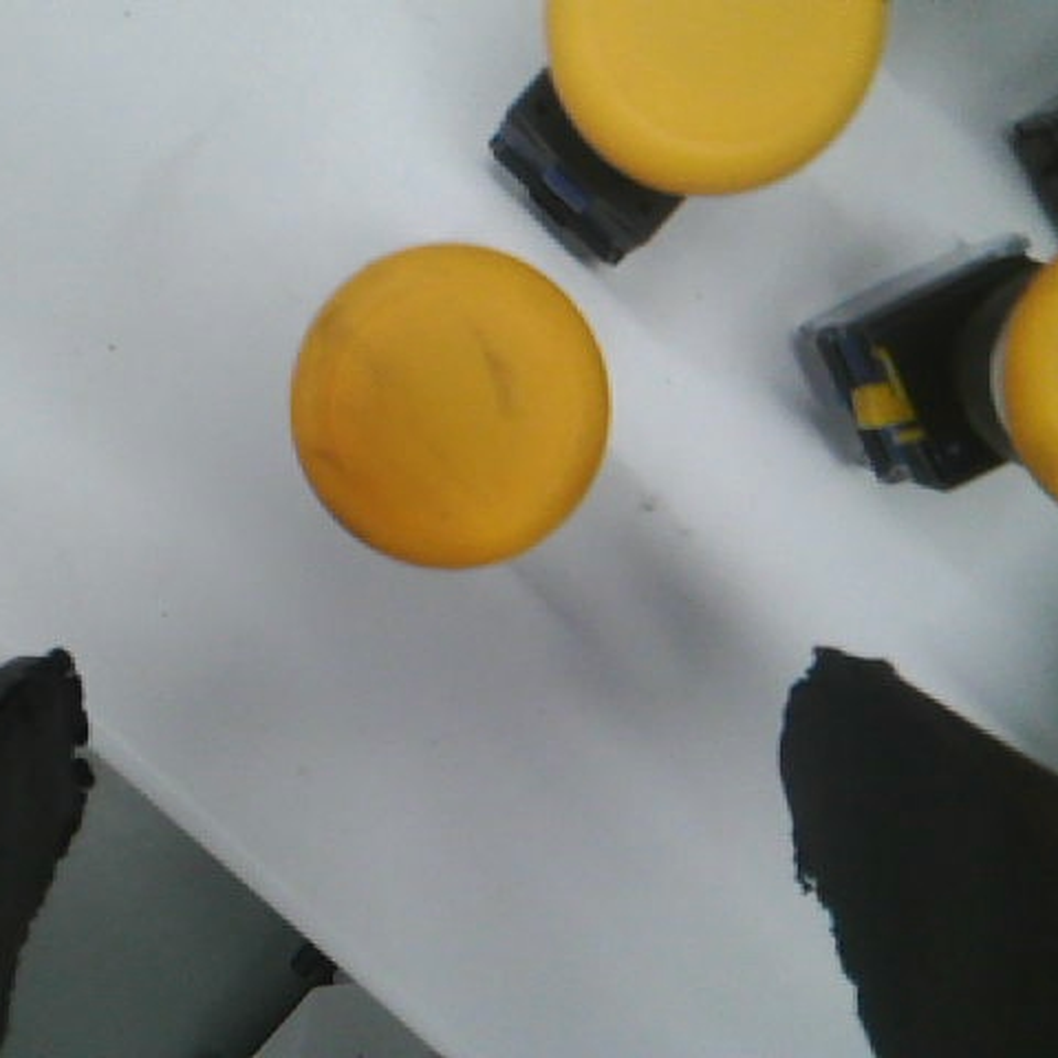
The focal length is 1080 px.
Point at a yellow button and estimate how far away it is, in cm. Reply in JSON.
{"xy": [448, 375], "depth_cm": 12.5}
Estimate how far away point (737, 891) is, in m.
0.210
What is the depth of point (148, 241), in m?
0.197
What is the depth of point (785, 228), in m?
0.196
